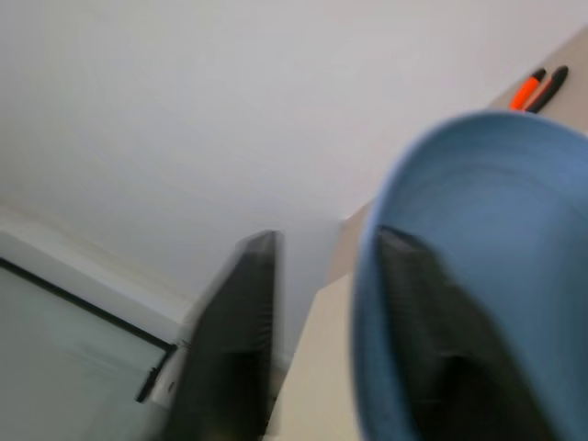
Less than 30 cm from the camera: is that where the spot at pixel 460,226 is? -> yes
How far is the spot at pixel 571,170 from where the picture was taken? [cm] A rough figure will do. Answer in a sentence. -> The distance from the camera to the spot at pixel 571,170 is 14 cm.
distance from the spot at pixel 460,226 to the spot at pixel 550,258? [cm] A rough figure will do. Answer in a sentence. -> The straight-line distance between the spot at pixel 460,226 and the spot at pixel 550,258 is 4 cm.
is the spot at pixel 90,129 closer than 57 cm to the camera -> no
What distance is there between the spot at pixel 408,165 and the spot at pixel 90,129? [cm] A rough figure will do. Answer in a sentence. -> Between the spot at pixel 408,165 and the spot at pixel 90,129, the distance is 100 cm.
Relative to the camera, is the spot at pixel 550,258 nearer than the spot at pixel 408,165? -> no
Estimate how far from the lens the spot at pixel 394,343 is. [cm] A rough figure will do. Answer in a sentence. -> Looking through the camera, the spot at pixel 394,343 is about 8 cm away.
depth from camera for the spot at pixel 541,215
[cm] A rough figure will do. Answer in a sentence. -> The distance between the camera and the spot at pixel 541,215 comes out to 14 cm.
